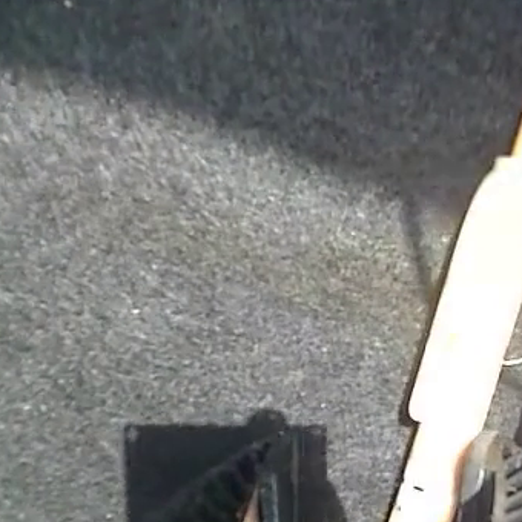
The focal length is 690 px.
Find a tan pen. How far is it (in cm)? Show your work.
Location: (488, 272)
Edges: (411, 399), (484, 421)
Span in the image = √((484 − 411)² + (421 − 399)²) = 76 px
Physical span ≈ 1.4 cm
Distance = focal length × physical span / span in the image = 690 × 1.4 / 76 = 12.7 cm
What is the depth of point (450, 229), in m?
0.128
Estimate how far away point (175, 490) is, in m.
0.134
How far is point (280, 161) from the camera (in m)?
0.126
